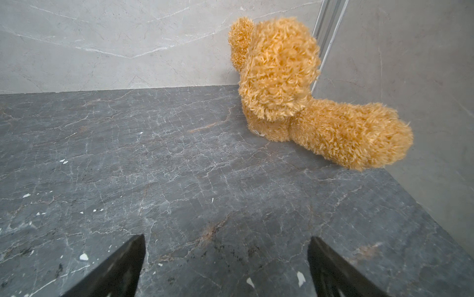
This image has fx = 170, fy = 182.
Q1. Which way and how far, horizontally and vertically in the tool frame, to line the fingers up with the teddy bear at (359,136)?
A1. 136 mm to the right, 21 mm up

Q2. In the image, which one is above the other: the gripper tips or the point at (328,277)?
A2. the gripper tips

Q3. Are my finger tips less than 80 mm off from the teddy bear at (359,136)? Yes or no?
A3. no

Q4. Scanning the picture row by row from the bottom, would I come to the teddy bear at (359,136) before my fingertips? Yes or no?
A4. no

